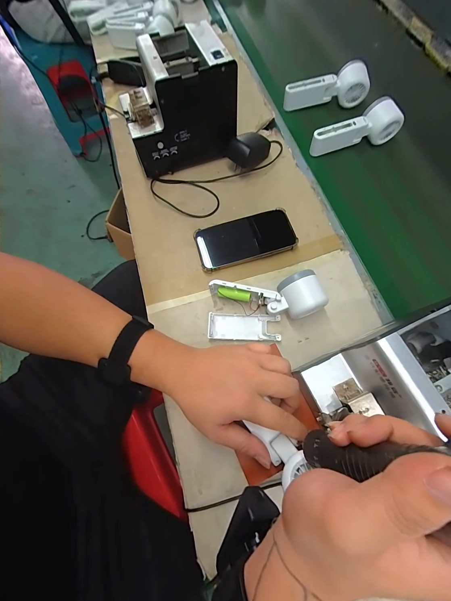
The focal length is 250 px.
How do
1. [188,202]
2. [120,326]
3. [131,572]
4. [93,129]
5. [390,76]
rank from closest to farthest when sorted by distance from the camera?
[120,326]
[131,572]
[188,202]
[390,76]
[93,129]

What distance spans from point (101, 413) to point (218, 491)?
0.221 metres

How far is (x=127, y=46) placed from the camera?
65.7 centimetres

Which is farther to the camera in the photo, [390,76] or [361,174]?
[390,76]

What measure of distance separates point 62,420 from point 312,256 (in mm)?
465

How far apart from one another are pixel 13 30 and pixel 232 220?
7.424 ft

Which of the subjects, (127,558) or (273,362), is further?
(127,558)

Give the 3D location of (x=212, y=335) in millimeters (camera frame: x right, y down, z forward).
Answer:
(-19, 51, 354)

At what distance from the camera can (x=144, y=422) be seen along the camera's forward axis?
1.781ft

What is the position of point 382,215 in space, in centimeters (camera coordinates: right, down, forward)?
(39.3, -21.3, 61.5)

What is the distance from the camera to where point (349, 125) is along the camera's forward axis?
1.541 ft

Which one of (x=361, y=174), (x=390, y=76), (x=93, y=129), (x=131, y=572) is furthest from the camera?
(x=93, y=129)

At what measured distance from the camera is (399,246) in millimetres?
647

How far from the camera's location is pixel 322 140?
18.79 inches

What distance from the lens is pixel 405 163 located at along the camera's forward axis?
0.537 m

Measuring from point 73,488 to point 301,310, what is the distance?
39.4cm

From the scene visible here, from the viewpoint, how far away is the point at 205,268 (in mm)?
397

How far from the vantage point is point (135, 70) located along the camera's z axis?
548mm

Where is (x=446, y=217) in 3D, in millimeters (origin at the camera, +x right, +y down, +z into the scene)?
(529, -200, 590)

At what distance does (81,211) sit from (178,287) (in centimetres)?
142.8

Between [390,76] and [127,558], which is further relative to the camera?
[390,76]

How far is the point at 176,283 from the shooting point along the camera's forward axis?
397 millimetres

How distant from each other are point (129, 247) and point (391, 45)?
0.944 metres
